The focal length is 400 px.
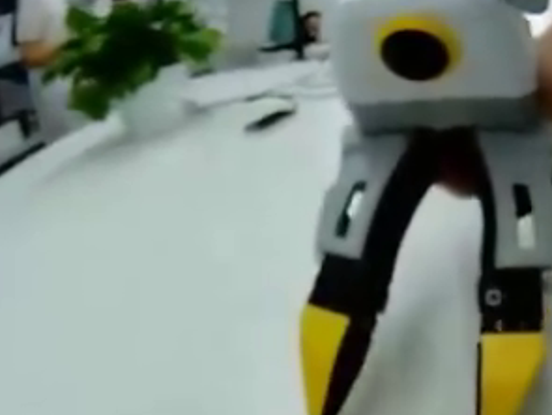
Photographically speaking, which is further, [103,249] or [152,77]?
[152,77]

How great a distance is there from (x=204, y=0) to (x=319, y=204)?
168.83 inches

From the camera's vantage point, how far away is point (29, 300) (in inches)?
11.56

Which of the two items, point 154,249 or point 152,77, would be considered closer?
point 154,249

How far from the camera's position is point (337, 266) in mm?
150

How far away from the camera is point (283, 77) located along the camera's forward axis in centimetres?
122.0

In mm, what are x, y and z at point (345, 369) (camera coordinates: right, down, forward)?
(25, 60, 138)

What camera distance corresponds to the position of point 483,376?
0.103m

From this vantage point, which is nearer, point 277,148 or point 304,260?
point 304,260

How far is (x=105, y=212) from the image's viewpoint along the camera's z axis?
16.86 inches

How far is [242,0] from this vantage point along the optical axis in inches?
168.97

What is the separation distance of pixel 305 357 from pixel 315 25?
14.839 feet

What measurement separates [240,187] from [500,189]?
0.983 feet

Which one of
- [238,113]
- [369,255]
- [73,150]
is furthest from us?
[73,150]

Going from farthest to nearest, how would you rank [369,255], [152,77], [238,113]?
1. [238,113]
2. [152,77]
3. [369,255]

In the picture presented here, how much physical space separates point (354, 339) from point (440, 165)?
3.46 inches

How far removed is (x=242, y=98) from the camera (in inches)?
37.31

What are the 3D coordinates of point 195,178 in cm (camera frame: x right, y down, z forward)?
(-9.4, -3.6, 45.9)

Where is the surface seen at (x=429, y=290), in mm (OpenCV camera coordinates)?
(88, 47, 214)

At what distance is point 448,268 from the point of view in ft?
0.758

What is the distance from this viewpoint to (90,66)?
661mm

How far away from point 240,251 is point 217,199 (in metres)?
0.113

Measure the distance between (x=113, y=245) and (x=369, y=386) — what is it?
269mm
